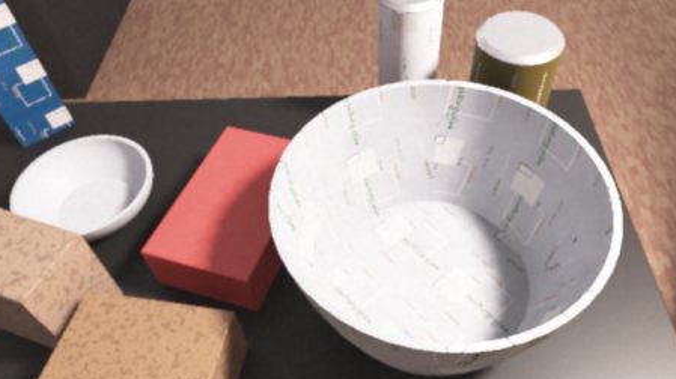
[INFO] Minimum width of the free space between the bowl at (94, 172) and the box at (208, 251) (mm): 32
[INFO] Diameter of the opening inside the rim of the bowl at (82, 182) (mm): 103
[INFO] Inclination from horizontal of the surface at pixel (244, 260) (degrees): 0
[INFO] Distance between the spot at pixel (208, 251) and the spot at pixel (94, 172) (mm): 170
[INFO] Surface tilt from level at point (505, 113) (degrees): 80
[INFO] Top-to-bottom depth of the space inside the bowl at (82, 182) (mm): 30
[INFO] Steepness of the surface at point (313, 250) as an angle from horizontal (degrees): 72
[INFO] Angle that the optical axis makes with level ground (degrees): 49
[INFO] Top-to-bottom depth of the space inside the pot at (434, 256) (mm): 102
